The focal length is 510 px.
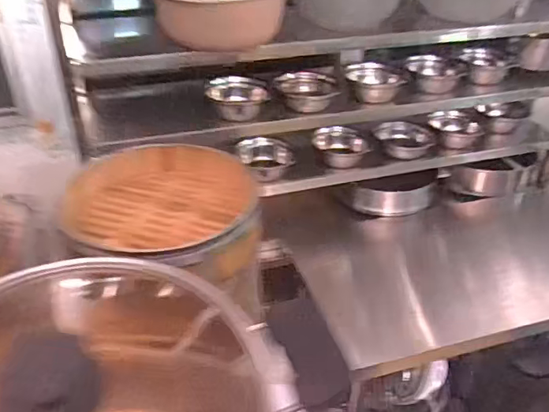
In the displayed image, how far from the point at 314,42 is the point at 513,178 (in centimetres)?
71.5

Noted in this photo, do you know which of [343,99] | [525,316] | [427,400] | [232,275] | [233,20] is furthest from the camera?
[525,316]

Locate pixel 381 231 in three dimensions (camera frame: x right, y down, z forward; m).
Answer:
(0.295, 0.071, 1.414)

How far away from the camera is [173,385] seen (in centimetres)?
49.7

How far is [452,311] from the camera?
1847 millimetres

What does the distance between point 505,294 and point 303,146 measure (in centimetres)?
94.7

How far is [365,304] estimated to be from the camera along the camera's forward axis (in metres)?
1.482

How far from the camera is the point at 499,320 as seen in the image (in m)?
1.836

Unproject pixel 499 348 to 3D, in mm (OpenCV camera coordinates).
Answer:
(609, 385, 1390)

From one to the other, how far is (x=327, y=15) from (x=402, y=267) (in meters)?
0.748

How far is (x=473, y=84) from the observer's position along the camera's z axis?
129.2 centimetres

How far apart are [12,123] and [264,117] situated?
60.0cm

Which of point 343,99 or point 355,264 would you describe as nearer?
point 343,99

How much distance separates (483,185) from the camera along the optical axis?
1.526 metres

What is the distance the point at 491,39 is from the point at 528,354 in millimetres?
849

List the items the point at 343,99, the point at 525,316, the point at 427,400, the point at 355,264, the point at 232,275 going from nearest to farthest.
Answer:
the point at 232,275 → the point at 343,99 → the point at 427,400 → the point at 355,264 → the point at 525,316

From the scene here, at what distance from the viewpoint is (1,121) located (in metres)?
1.180

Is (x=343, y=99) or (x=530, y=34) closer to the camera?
(x=343, y=99)

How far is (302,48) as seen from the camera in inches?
54.65

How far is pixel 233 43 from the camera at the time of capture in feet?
3.308

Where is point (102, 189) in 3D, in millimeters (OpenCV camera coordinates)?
(-201, -19, 590)

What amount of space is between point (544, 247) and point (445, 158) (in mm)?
644

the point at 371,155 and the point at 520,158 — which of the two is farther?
the point at 520,158
